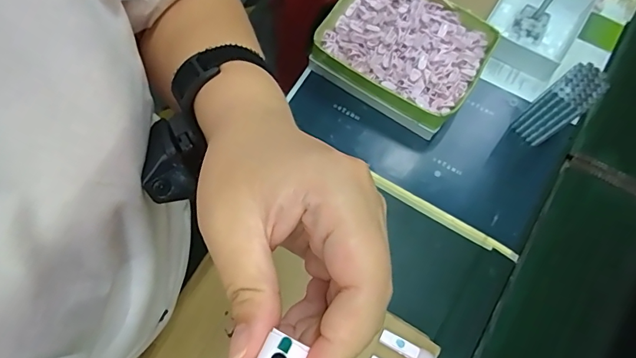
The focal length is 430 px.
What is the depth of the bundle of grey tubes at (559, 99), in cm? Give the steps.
Edge pixels: (522, 139), (601, 71)
Actual size ≈ 14.5 cm
Size in pixels = √((601 − 522)² + (139 − 71)²) = 104 px
Distance from the camera = focal length × actual size ÷ size in pixels = 430 × 14.5 ÷ 104 = 60.0 cm
